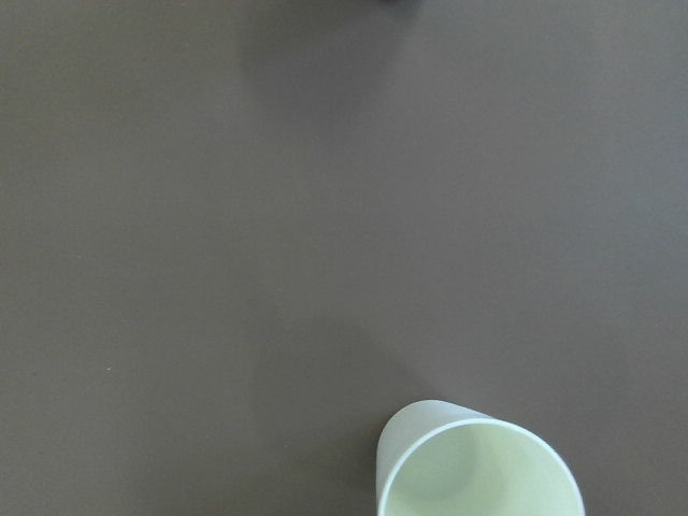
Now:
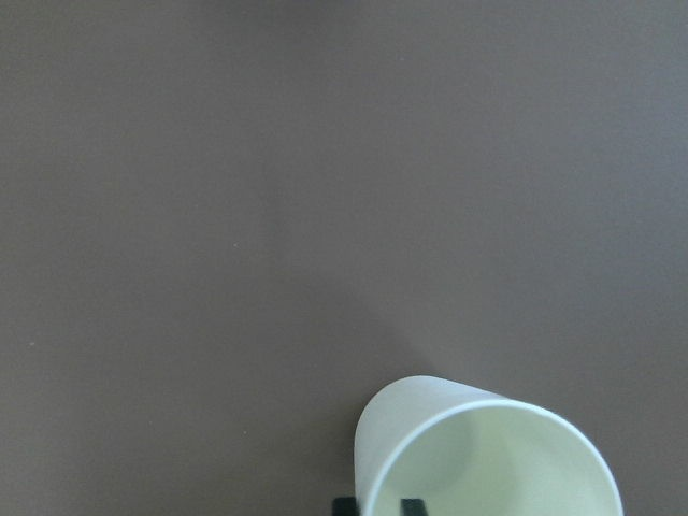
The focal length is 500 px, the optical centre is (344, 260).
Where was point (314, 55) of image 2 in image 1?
[347, 133]
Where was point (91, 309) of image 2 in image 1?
[157, 339]
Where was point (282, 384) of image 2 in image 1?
[314, 406]
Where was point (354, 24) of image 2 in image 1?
[380, 109]
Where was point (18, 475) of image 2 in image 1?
[89, 481]
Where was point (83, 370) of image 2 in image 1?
[147, 391]
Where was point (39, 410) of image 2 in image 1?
[109, 425]
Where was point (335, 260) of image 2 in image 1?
[361, 302]
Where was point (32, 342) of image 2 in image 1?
[106, 367]
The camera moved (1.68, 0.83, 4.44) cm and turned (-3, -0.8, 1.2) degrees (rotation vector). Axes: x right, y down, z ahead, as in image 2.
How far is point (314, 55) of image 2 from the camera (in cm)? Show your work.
Match in image 1: (347, 133)
Lens distortion: small
Without the rotation = (347, 133) rotated by (3, 0.8, -1.2) degrees = (351, 105)
Disparity in y = 105 - 55 = 50 px
Pixels from centre = 105 - 260 = -155 px
Depth = (focal length × move down - pixels from centre × move ahead) / disparity = (500 × 0.83 - (-155) × 4.44) / 50 = (415 - (-688.2)) / 50 = 1103.2 / 50 = 22.1 cm
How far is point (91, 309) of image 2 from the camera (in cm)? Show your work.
Match in image 1: (157, 339)
Lens distortion: small
Without the rotation = (157, 339) rotated by (3, 0.8, -1.2) degrees = (168, 316)
Disparity in x = 168 - 91 = 77 px
Pixels from centre = 168 - 344 = -176 px
Depth = (focal length × move right - pixels from centre × move ahead) / disparity = (500 × 1.68 - (-176) × 4.44) / 77 = (840 - (-781.44)) / 77 = 1621.44 / 77 = 21.1 cm
